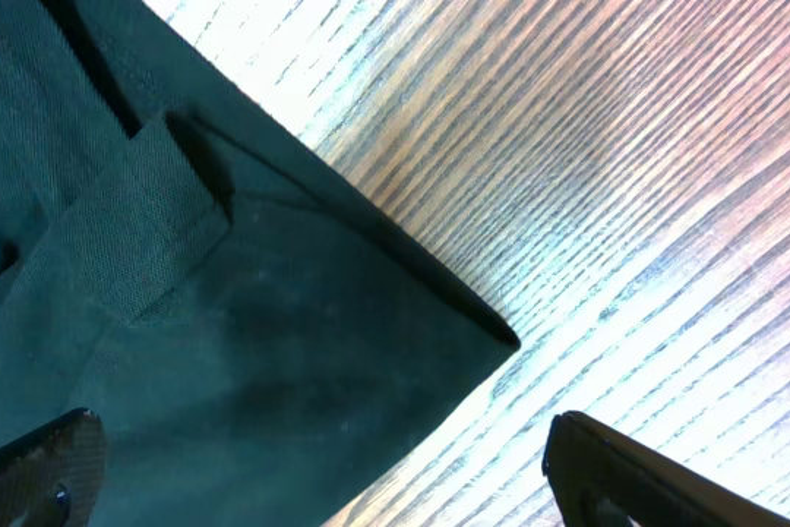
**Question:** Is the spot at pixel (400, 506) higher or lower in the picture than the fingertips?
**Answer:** Lower.

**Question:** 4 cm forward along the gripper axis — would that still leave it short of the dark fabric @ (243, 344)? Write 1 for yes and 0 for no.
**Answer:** 1

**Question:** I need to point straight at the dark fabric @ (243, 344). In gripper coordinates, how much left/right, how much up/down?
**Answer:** Left 2.9 cm; down 2.6 cm.

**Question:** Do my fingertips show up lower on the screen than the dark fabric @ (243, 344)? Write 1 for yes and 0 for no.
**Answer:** 1.

